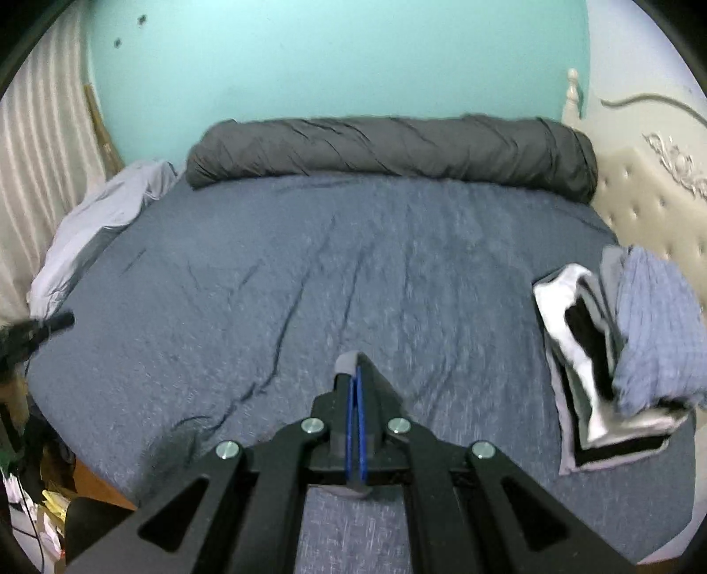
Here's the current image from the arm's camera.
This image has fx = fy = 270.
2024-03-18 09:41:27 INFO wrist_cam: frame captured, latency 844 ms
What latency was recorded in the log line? 844 ms
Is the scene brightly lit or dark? Brightly lit
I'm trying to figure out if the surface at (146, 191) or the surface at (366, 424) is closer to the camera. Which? the surface at (366, 424)
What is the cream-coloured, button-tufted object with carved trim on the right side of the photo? A headboard
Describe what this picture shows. A gripper reaches over a bed with a blue-grey sheet, with a rolled dark grey cover along the far side, a stack of folded clothes on the right, and a turquoise wall behind.
